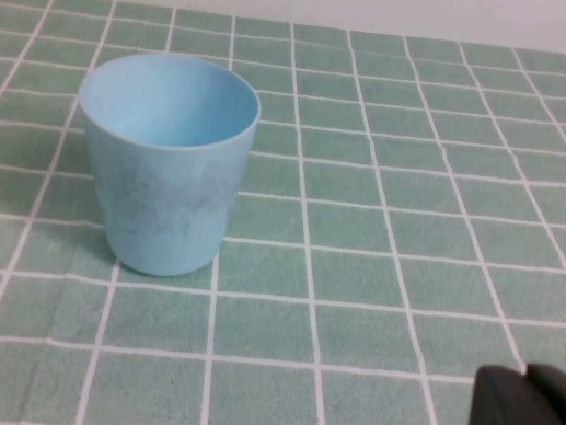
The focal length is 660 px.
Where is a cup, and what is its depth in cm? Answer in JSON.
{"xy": [170, 118], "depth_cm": 34.2}
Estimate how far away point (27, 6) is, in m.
0.552
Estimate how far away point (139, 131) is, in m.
0.339
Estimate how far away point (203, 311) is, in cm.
32.2
